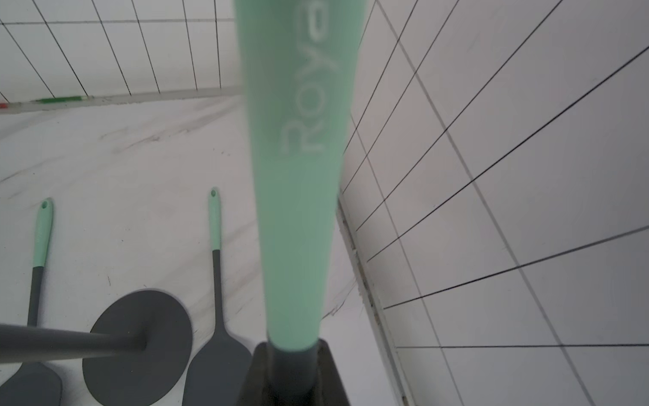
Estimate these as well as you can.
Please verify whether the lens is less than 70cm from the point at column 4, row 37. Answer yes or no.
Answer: Yes.
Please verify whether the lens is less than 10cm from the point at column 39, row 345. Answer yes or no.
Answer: No.
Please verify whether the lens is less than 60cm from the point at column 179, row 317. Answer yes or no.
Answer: Yes.
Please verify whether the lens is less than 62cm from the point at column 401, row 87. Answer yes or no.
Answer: Yes.
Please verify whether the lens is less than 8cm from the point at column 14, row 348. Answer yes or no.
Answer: No.
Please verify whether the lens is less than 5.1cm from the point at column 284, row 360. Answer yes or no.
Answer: No.
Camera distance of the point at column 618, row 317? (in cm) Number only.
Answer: 21.0
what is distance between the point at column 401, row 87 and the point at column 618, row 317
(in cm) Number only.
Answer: 28.3
